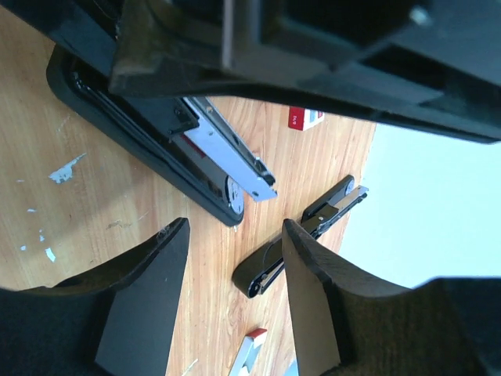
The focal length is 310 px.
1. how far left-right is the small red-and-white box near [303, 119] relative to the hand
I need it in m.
0.055 meters right.
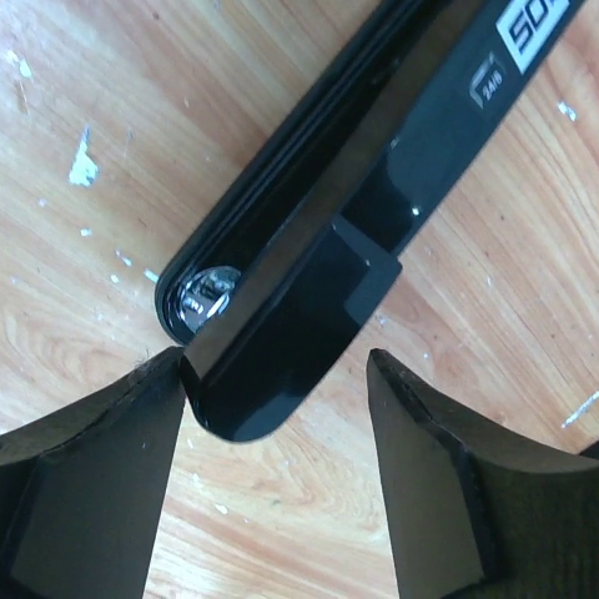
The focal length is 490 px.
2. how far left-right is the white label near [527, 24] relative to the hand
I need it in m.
0.059 meters right.
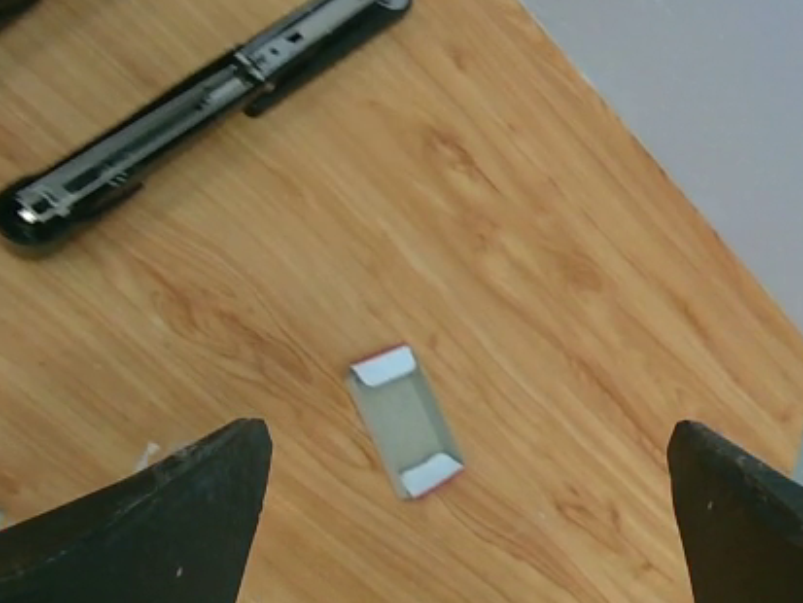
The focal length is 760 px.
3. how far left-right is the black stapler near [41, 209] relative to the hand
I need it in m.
0.178 meters left.
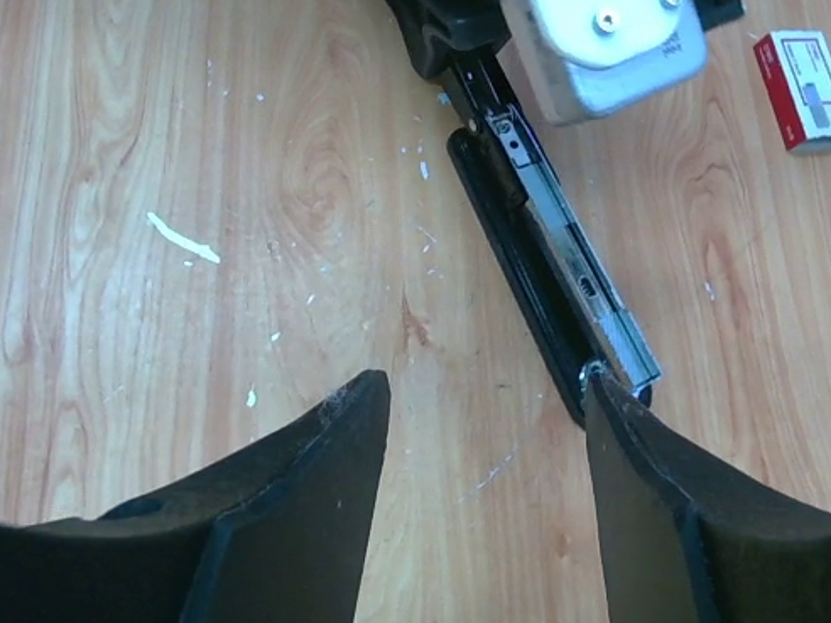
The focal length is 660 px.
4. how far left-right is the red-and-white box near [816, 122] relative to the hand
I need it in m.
0.172 meters right.
